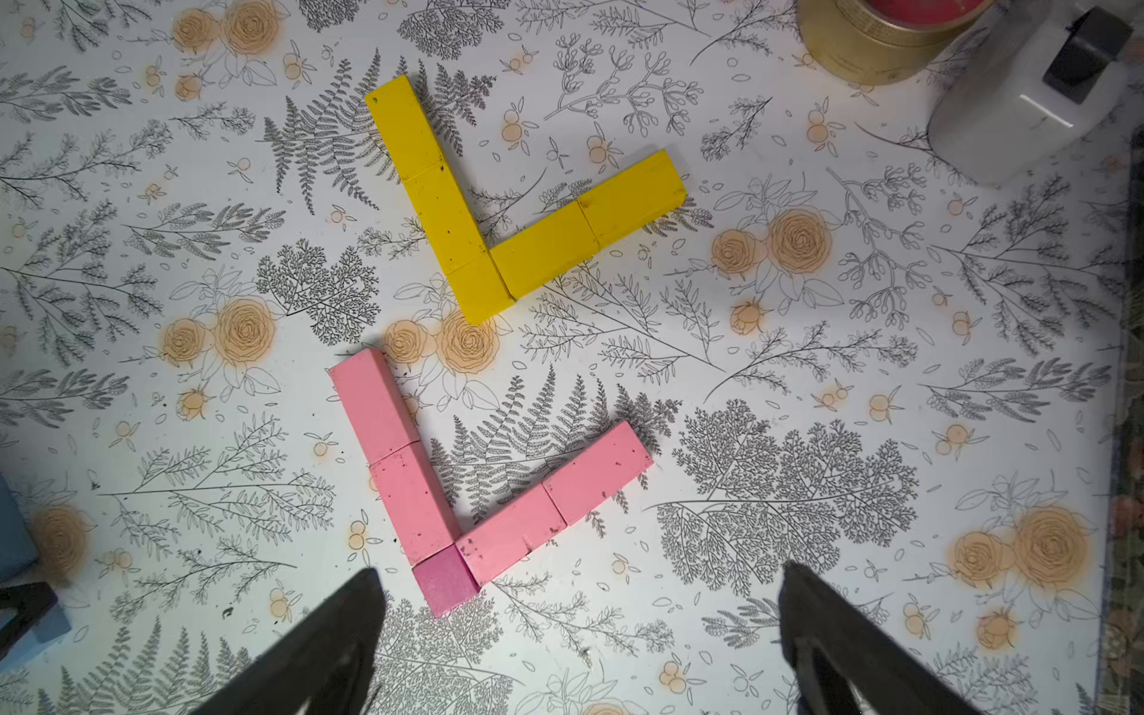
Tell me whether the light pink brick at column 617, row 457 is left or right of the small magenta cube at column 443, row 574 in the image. Right.
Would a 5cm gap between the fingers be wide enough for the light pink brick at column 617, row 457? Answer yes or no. Yes.
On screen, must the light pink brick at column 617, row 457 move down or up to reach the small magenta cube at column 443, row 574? Down.
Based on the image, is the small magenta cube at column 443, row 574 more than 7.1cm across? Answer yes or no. No.
